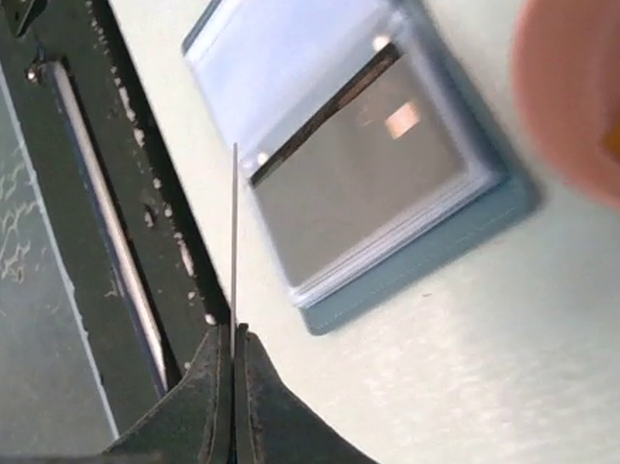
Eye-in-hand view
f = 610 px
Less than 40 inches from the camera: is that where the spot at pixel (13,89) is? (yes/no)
yes
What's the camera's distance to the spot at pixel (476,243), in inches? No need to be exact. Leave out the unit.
8
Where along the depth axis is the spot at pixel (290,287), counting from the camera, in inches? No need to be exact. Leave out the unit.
10
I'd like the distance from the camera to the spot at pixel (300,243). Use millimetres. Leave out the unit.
245
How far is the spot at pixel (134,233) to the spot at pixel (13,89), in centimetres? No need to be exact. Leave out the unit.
18
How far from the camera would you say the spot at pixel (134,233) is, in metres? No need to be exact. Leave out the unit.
0.34
